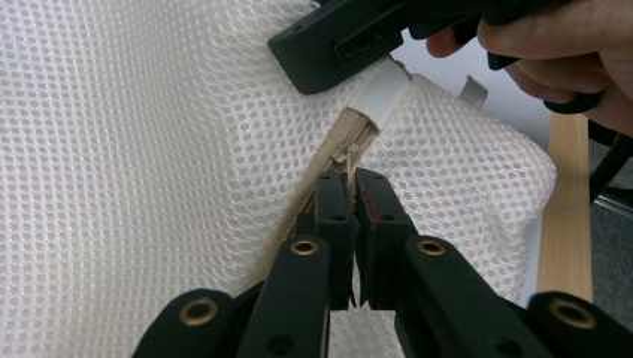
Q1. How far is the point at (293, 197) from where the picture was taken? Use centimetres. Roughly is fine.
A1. 14 cm or so.

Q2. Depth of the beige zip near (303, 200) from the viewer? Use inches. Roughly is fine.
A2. That's 6 in.

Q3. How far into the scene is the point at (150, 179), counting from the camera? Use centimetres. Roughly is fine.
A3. It's about 16 cm away.

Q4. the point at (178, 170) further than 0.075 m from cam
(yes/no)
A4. yes

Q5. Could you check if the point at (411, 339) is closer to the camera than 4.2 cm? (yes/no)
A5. no

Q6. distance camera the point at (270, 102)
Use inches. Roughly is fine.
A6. The camera is 6 in from the point at (270, 102).

